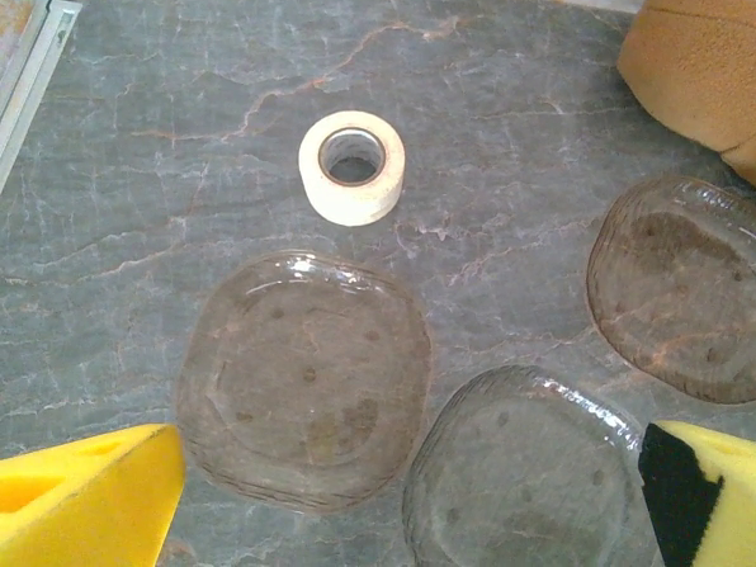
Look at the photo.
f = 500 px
If you cropped inward from the right edge of this photo, which would be cut off first, the brown plush toy or the white tape roll? -> The brown plush toy
Compared with the spot now at the image centre, does the brown plush toy slip out of the picture earlier or later when the camera turns right? -> Later
